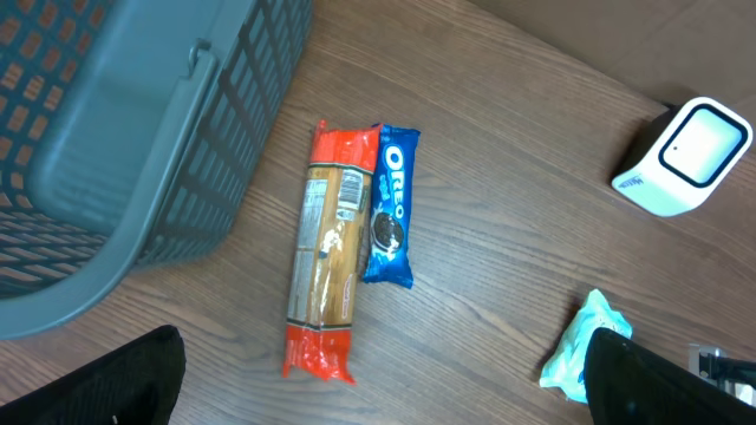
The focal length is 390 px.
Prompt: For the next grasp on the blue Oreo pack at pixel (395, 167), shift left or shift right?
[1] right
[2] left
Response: 1

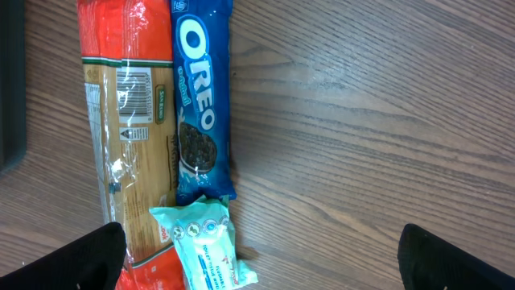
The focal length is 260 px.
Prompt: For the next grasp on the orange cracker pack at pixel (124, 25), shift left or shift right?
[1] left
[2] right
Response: 1

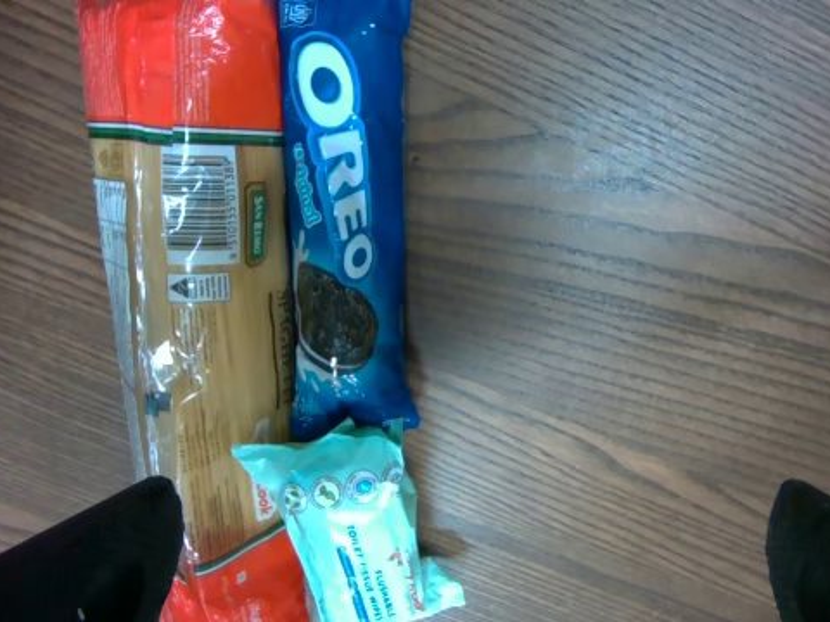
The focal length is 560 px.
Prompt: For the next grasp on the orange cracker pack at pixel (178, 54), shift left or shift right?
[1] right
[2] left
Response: 2

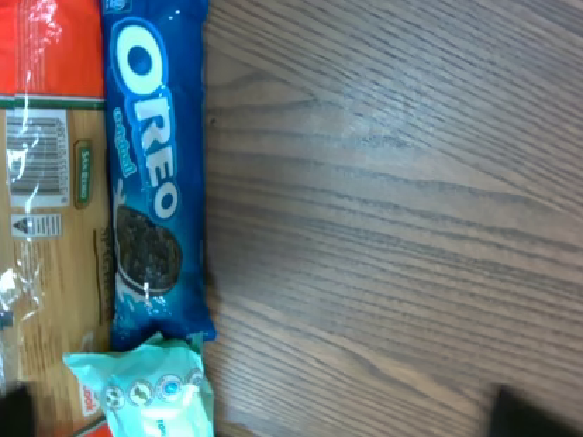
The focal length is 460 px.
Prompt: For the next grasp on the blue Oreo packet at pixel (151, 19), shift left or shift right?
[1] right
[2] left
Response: 2

